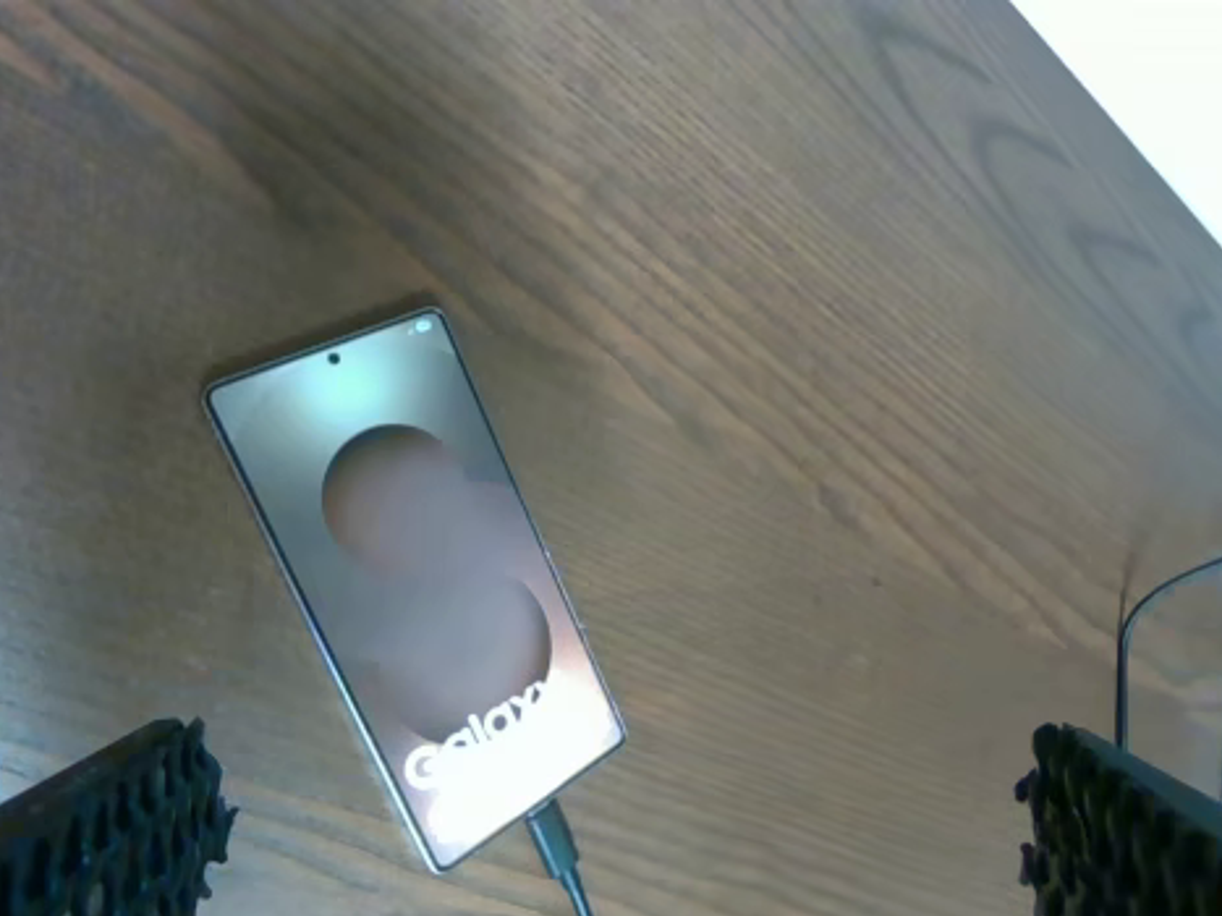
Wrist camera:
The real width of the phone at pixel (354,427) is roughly 75 mm.
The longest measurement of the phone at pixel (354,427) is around 162 mm.
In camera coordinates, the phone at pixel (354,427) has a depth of 257 mm.
